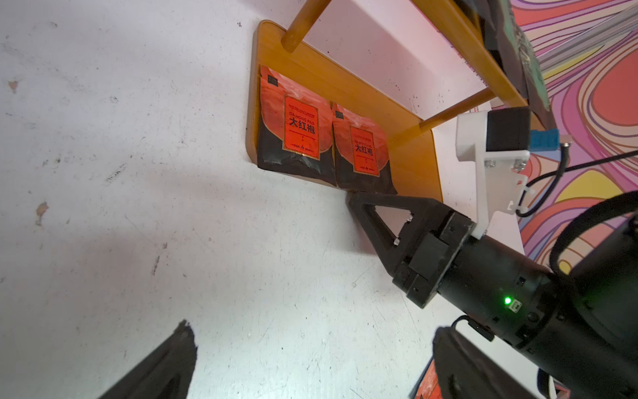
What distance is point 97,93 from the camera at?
5.6 in.
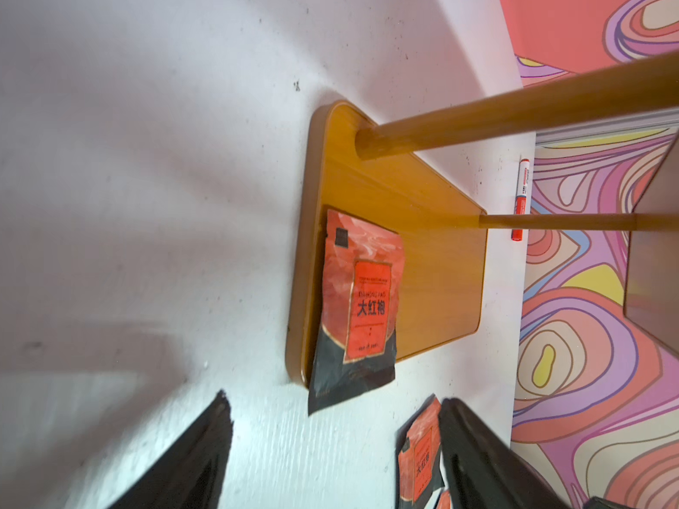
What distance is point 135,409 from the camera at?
3.6 in.
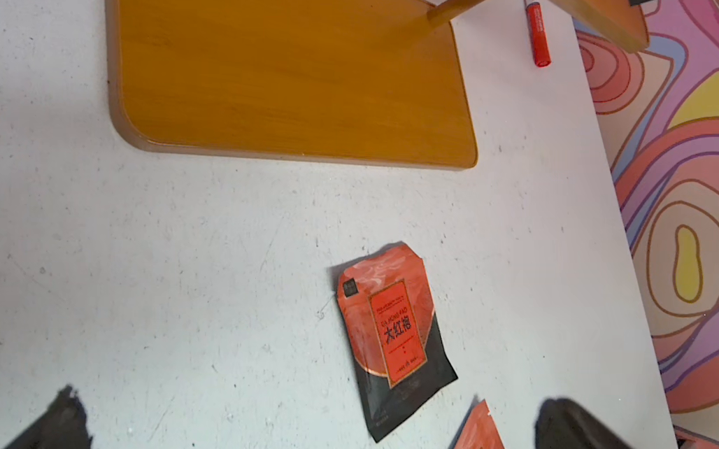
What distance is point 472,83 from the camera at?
17.1 in.
